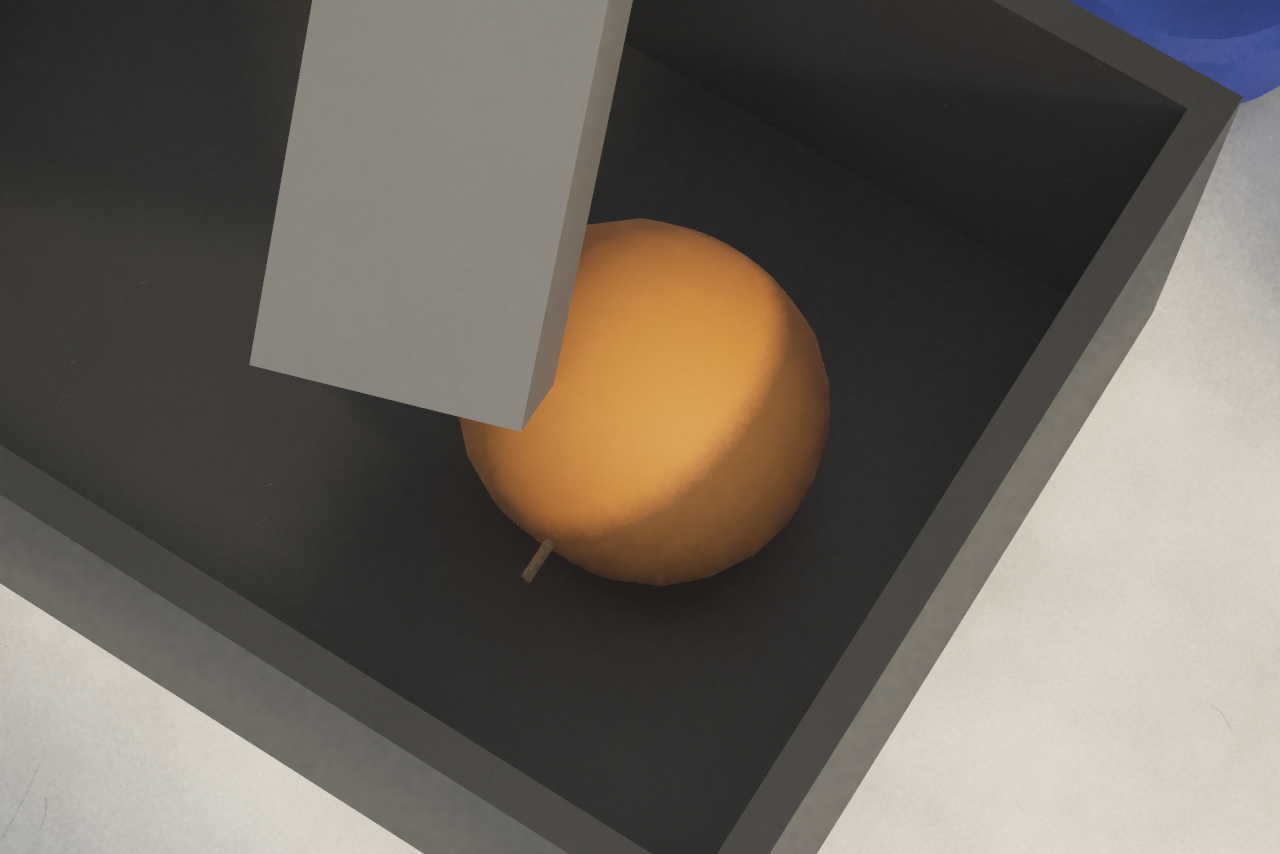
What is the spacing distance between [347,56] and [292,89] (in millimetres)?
159

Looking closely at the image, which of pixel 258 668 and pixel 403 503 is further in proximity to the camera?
pixel 403 503

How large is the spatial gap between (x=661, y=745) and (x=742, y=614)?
36 mm

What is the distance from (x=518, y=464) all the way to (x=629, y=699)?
75 mm

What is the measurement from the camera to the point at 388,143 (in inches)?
22.90

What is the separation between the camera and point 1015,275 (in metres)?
0.717

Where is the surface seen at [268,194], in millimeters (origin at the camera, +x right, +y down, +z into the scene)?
(-89, -56, 725)

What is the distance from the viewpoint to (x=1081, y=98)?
24.59 inches

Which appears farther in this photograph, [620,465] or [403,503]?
[403,503]

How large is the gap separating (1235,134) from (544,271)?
223 mm

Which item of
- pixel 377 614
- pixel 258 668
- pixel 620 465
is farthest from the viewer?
pixel 377 614

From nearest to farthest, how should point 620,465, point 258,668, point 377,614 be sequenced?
point 258,668, point 620,465, point 377,614

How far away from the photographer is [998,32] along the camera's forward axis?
62.1 cm

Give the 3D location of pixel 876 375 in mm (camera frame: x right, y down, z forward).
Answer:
(55, -12, 709)

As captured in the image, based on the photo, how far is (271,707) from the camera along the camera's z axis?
2.017 ft

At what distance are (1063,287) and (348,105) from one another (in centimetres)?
20.6

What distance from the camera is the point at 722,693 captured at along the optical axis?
68.4 cm

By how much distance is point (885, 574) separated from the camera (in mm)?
693

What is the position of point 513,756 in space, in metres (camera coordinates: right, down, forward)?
(-0.028, 0.074, 0.680)

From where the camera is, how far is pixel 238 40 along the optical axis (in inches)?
29.08

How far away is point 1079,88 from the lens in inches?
24.46

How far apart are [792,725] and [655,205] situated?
0.430 ft
